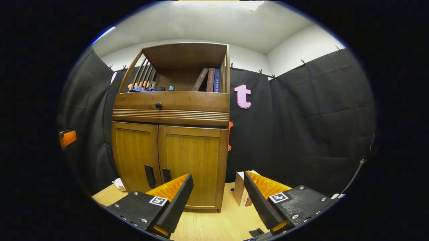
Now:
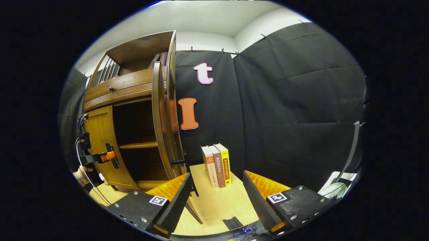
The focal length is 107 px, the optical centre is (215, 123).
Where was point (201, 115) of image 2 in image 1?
[236, 139]
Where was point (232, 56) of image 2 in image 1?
[268, 79]
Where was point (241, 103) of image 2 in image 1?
[272, 130]
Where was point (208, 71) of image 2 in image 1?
[247, 95]
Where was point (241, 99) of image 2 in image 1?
[273, 125]
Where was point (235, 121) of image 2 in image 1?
[264, 147]
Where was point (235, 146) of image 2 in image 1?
[259, 170]
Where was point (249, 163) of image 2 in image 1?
hidden
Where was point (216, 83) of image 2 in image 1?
[253, 108]
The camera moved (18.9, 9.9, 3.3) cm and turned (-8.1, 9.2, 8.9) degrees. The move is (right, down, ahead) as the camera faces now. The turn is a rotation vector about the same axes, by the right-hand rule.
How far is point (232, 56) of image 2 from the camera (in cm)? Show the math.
Match in image 1: (268, 79)
Lens distortion: too large to triangulate
Estimated depth ≈ 125.7 cm
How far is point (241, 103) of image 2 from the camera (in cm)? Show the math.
Match in image 1: (272, 130)
Lens distortion: too large to triangulate
Estimated depth ≈ 125.3 cm
